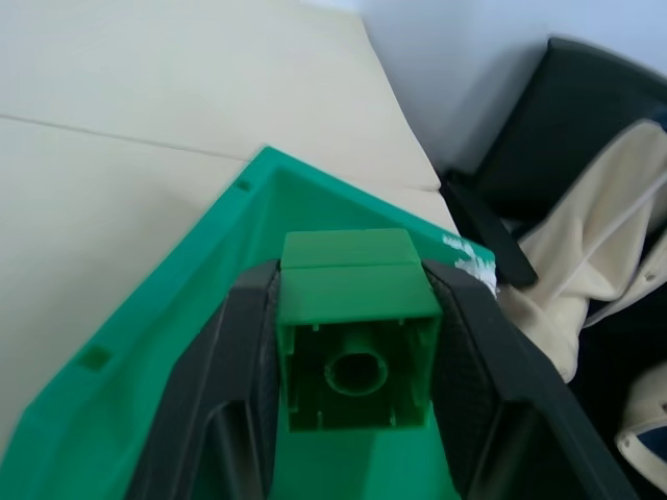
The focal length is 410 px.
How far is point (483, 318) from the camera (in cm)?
6.7
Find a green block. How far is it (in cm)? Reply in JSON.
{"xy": [360, 313], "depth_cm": 7.5}
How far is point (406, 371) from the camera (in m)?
0.085
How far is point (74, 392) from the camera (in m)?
0.104
